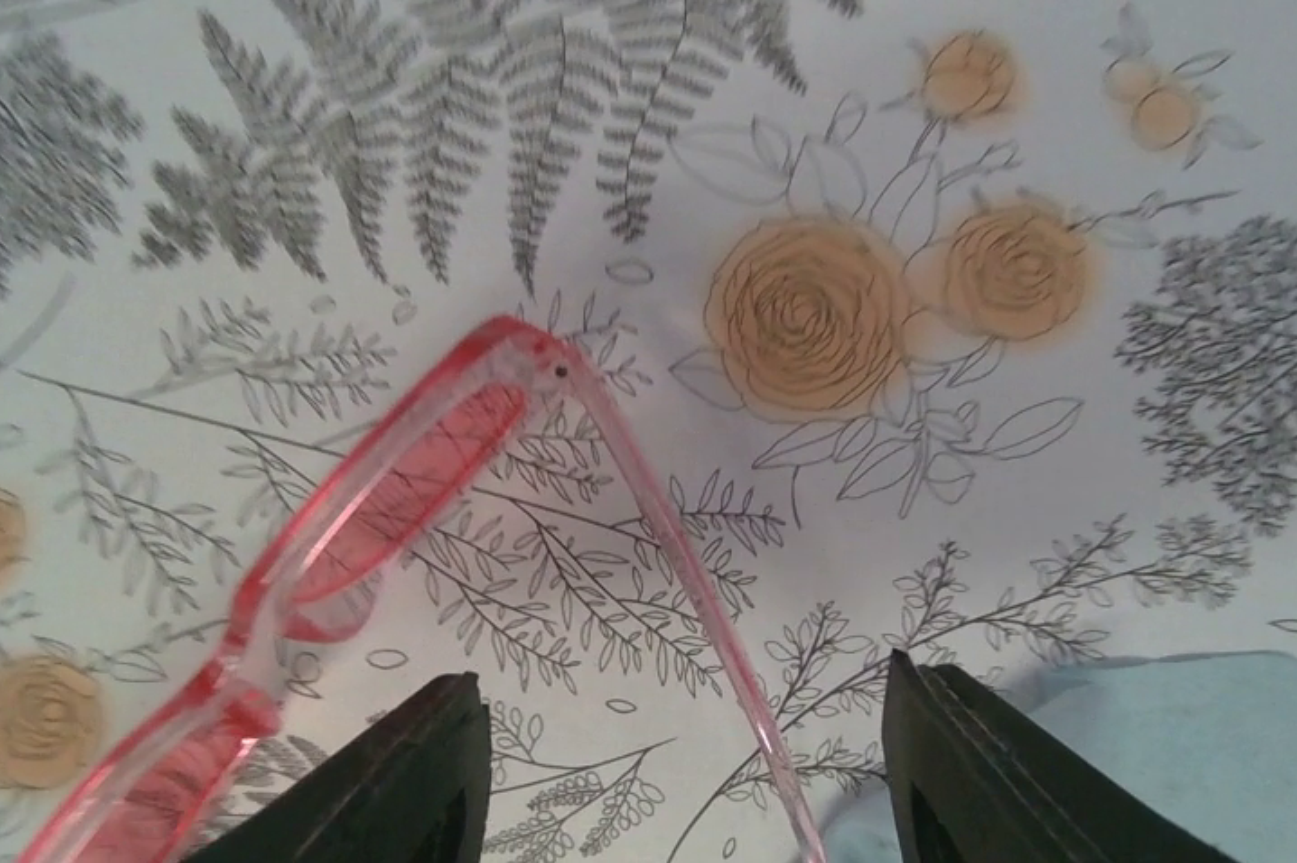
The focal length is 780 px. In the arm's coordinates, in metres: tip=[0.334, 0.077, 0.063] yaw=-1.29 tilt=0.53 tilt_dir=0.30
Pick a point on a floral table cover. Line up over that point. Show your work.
Floral table cover: at (983, 262)
Where the gripper would land: (710, 641)
Offset right in the image ≈ 0.055 m
Offset up in the image ≈ 0.074 m
Image right, in the arm's axes = (cos(yaw), sin(yaw)) = (cos(-1.29), sin(-1.29)) = (0.277, -0.961)
Image up, in the arm's axes = (-sin(yaw), cos(yaw)) = (0.961, 0.277)
Move = offset right · image right + offset up · image up = 0.055 · (0.277, -0.961) + 0.074 · (0.961, 0.277) = (0.086, -0.032) m
New position = tip + move = (0.334, 0.077) + (0.086, -0.032) = (0.420, 0.045) m
Distance to move = √(0.086² + (-0.032)²) = 0.092 m
Lined up before the move (within 0.02 m)? 0.092 ≥ 0.02, so no
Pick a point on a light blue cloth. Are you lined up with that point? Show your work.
Light blue cloth: at (1202, 730)
Where the gripper would land: (710, 641)
Offset right in the image ≈ 0.093 m
Offset up in the image ≈ -0.016 m
Image right, in the arm's axes = (cos(yaw), sin(yaw)) = (cos(-1.29), sin(-1.29)) = (0.277, -0.961)
Image up, in the arm's axes = (-sin(yaw), cos(yaw)) = (0.961, 0.277)
Move = offset right · image right + offset up · image up = 0.093 · (0.277, -0.961) + (-0.016) · (0.961, 0.277) = (0.010, -0.094) m
New position = tip + move = (0.334, 0.077) + (0.010, -0.094) = (0.344, -0.017) m
Distance to move = √(0.010² + (-0.094)²) = 0.095 m
Lined up (within 0.02 m)? 0.095 ≥ 0.02, so no
